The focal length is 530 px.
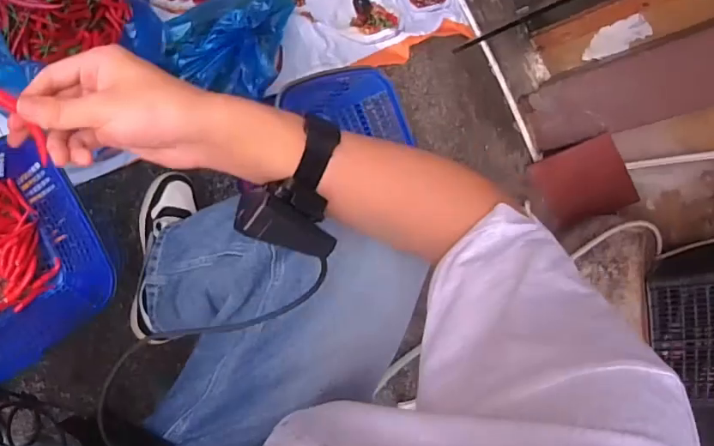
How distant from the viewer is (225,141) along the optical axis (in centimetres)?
34.2

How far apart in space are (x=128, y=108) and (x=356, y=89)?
0.608m

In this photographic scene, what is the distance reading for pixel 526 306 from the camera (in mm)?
297

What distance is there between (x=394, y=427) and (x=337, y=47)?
964 mm

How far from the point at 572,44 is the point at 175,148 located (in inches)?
57.60

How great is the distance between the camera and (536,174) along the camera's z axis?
1.609 metres

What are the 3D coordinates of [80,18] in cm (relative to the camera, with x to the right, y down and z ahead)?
(-40.8, -31.2, 67.7)

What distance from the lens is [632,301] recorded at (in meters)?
1.276

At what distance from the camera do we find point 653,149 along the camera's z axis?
1.441 metres

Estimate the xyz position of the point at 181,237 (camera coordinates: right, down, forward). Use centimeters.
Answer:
(-23.7, 2.1, 68.9)

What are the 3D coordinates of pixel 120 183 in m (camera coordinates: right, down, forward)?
(-0.380, -0.063, 0.793)

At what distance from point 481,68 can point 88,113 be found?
139.0 cm

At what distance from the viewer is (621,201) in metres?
1.584

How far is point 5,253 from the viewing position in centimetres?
57.6

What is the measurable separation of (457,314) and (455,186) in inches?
4.23

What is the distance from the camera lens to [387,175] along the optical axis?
0.390 meters

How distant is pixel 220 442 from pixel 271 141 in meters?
0.299

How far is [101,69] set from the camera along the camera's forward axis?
0.322 metres
